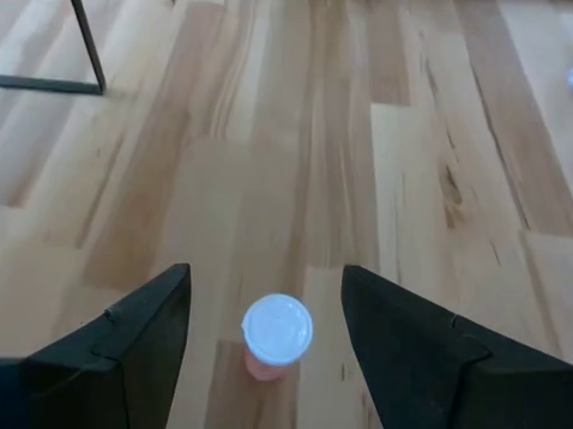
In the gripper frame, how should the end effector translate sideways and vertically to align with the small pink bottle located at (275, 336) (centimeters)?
Right: 0.4 cm, down: 3.8 cm

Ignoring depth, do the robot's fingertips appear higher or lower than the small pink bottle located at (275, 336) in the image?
Higher

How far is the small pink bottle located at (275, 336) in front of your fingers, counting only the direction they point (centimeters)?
Approximately 2.6 cm

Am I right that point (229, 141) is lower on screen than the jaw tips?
No

